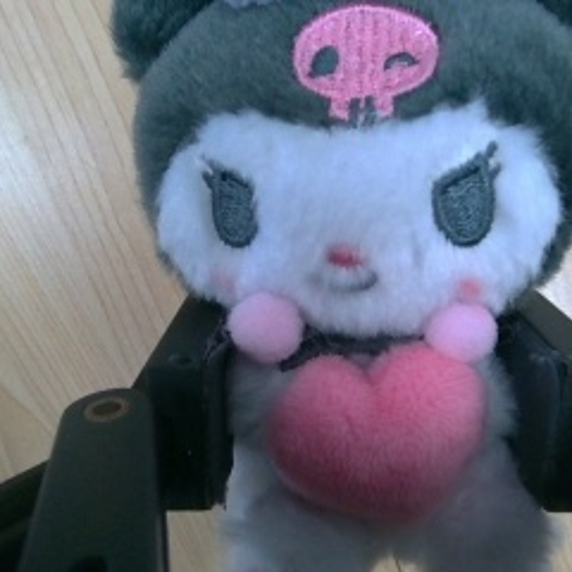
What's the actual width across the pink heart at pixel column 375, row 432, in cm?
Around 2.6 cm, I'd say.
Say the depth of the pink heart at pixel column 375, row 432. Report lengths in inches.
The depth is 2.7 in.
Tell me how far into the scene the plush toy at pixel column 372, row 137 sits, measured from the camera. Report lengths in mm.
Its depth is about 66 mm.
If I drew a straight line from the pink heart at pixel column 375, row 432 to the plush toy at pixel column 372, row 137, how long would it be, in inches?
~1.5 in
